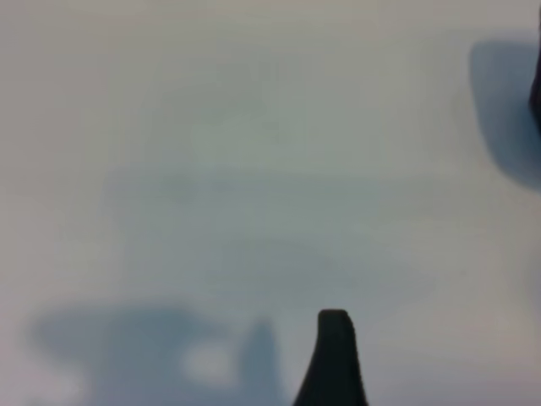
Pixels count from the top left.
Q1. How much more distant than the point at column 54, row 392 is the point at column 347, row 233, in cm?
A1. 6.4cm.

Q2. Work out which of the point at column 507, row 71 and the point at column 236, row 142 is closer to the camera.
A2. The point at column 236, row 142.

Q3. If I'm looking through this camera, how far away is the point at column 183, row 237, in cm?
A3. 33.0cm.

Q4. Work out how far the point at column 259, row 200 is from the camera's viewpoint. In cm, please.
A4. 34.9cm.

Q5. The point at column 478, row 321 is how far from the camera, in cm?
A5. 32.0cm.

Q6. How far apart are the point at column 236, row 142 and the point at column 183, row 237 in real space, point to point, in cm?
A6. 9.4cm.

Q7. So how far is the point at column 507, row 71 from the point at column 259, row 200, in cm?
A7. 28.6cm.

